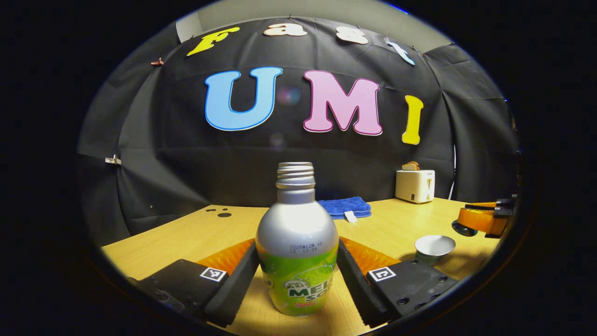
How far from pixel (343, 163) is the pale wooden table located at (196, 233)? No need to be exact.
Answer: Roughly 59 cm.
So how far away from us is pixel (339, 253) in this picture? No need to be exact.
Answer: Roughly 12 cm.
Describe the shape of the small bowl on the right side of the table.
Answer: Round, with an open top
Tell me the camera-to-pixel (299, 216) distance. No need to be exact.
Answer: Roughly 10 cm.
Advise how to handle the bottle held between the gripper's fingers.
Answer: Keep it upright and grip its body gently
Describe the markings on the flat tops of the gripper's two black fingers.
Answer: Each finger has a small square black-and-white marker on it.
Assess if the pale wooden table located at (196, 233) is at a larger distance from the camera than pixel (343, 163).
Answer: No.
